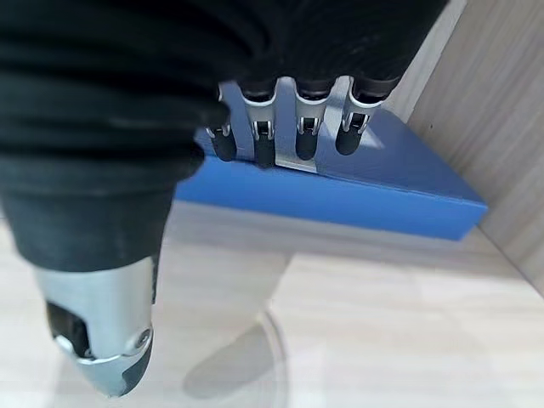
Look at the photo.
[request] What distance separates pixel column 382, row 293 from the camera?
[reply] 160mm.
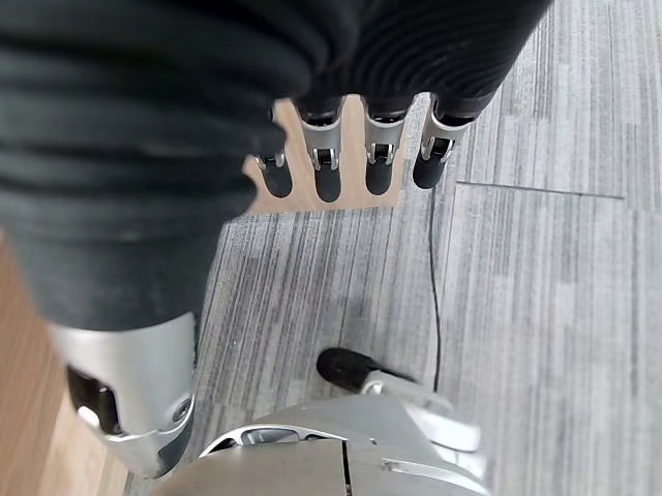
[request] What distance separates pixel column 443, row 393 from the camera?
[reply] 568mm.
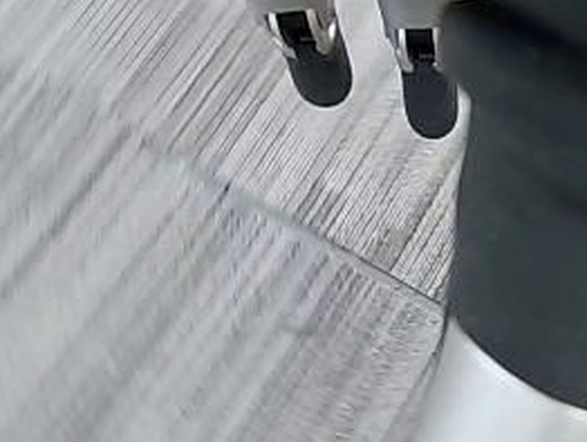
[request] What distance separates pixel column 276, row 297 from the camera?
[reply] 615mm.
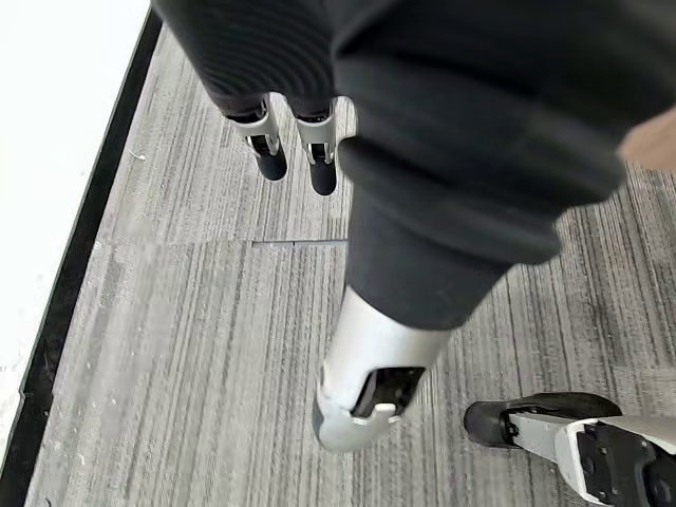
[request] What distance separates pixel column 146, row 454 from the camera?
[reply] 503mm.
